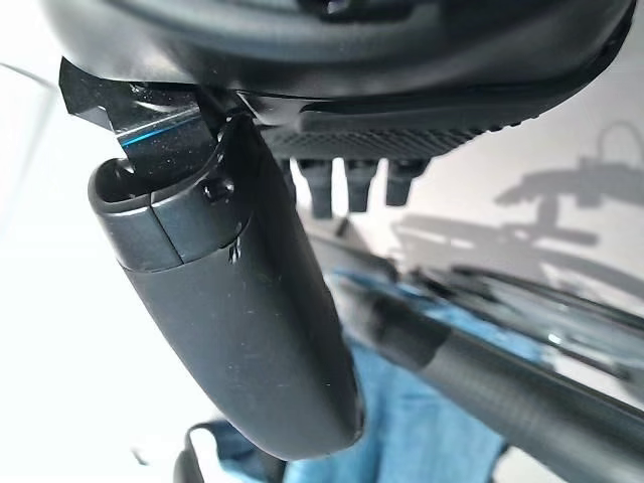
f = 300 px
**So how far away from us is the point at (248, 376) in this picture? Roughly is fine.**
roughly 8cm

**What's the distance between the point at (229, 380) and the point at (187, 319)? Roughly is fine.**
roughly 2cm

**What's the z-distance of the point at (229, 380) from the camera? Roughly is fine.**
roughly 8cm

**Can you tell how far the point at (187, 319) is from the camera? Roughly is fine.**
roughly 7cm

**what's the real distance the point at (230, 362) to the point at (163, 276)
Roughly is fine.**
roughly 3cm

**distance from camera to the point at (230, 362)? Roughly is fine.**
roughly 8cm

